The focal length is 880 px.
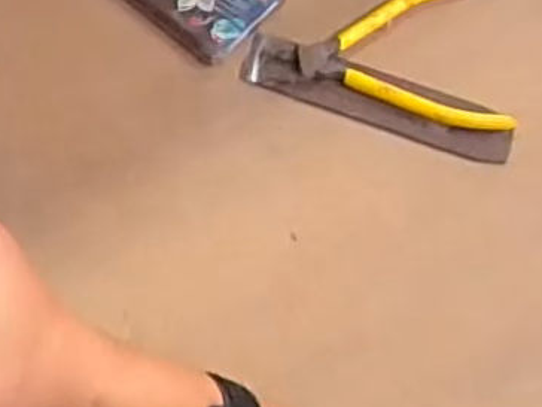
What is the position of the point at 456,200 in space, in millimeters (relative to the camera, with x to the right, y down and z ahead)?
(108, -2, 534)

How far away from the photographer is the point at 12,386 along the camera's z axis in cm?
33.0

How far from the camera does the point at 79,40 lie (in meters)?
0.537

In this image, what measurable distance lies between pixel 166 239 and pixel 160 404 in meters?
0.154

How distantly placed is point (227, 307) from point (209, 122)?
0.373ft

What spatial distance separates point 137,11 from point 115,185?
11.7 centimetres

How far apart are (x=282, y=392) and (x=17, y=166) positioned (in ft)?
0.665

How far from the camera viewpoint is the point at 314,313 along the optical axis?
507 millimetres

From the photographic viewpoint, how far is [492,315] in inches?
20.55

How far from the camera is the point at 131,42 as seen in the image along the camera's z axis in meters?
0.541

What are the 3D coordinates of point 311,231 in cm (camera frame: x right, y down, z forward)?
(2.3, 1.6, 51.7)

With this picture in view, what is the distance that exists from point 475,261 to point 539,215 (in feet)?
0.161

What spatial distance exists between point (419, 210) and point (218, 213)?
119mm

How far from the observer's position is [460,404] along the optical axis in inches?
19.74

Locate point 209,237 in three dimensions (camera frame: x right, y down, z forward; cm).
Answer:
(-3.6, 2.0, 51.0)

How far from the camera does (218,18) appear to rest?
547mm

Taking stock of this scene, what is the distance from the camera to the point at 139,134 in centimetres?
52.6

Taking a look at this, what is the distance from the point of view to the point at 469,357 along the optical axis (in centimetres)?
51.2
